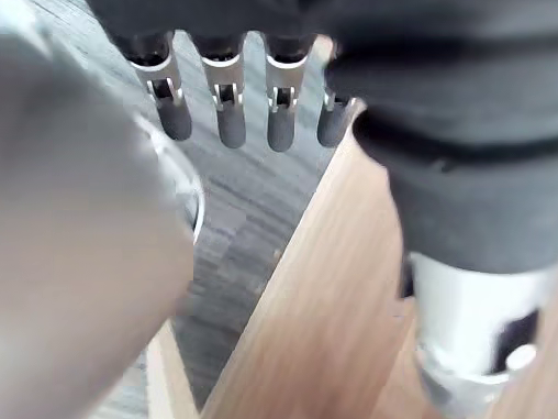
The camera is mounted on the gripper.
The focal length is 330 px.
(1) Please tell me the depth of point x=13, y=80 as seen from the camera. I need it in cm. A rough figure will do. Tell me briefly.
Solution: That's 9 centimetres.
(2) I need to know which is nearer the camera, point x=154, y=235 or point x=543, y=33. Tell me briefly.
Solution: Closer: point x=543, y=33
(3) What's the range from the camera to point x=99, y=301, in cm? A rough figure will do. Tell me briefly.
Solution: The camera is 11 centimetres from point x=99, y=301.
